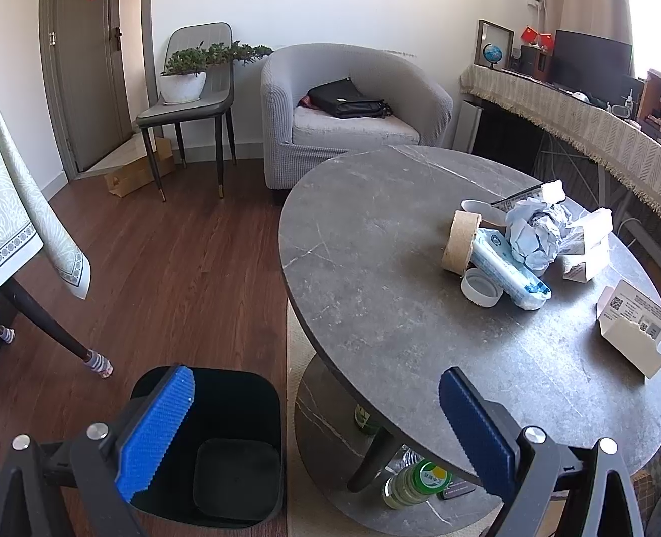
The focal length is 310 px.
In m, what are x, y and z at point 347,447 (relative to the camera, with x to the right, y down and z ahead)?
(0.032, 0.300, 0.458)

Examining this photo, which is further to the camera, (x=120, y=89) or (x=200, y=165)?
(x=120, y=89)

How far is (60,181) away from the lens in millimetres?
1456

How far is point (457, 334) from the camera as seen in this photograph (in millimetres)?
176

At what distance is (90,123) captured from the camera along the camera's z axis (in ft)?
5.25

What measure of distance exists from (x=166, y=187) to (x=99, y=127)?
3.969 feet

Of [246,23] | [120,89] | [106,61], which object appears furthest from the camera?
[120,89]

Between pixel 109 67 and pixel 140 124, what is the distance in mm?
1494

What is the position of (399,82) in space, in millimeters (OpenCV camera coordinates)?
(306, -805, 1138)

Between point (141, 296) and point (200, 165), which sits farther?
point (200, 165)

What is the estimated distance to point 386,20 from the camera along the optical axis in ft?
3.91

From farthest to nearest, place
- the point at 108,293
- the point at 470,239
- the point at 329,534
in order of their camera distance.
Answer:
the point at 108,293
the point at 329,534
the point at 470,239

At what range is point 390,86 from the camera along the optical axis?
1.18m

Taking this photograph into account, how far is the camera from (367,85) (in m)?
1.26

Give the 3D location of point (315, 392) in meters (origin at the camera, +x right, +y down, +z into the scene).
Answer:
(-0.026, 0.226, 0.535)

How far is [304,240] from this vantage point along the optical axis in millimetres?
235

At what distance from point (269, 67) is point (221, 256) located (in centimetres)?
71.8

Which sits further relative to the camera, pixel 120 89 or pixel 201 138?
pixel 120 89

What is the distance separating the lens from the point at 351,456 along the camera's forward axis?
44.6 centimetres

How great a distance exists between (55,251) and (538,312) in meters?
0.66

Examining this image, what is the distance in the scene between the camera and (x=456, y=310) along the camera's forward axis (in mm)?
191

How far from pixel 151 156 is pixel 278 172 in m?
0.63

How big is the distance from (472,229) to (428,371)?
0.11 meters
